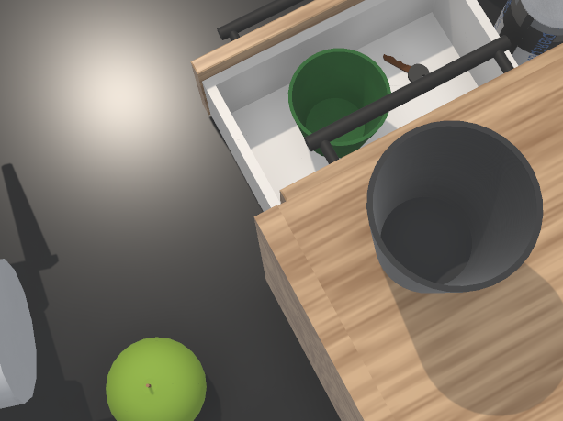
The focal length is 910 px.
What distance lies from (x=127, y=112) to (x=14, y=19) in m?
0.14

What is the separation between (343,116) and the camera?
2.594 ft

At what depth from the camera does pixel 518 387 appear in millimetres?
513

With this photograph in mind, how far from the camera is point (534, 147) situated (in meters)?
0.54

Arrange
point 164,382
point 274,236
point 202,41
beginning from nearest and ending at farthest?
point 274,236 → point 164,382 → point 202,41

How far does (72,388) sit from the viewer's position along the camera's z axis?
30.07 inches

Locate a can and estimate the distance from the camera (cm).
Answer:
(549,5), 70.4 cm

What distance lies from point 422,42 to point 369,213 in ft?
1.35

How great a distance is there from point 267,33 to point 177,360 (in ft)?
0.86

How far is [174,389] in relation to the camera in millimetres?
695

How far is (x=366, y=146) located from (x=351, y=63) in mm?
192

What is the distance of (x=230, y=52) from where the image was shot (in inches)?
27.73

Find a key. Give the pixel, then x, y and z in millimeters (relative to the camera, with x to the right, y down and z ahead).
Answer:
(410, 70), at (114, -124, 800)

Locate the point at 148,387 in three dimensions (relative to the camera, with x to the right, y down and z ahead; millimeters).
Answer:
(-101, 134, 692)

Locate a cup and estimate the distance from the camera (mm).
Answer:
[337,94], 789 mm

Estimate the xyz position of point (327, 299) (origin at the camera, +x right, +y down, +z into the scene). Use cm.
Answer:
(2.7, 5.1, 52.5)

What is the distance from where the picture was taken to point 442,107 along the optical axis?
0.57 metres

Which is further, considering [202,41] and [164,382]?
[202,41]

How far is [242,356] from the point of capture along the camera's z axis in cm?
76.8
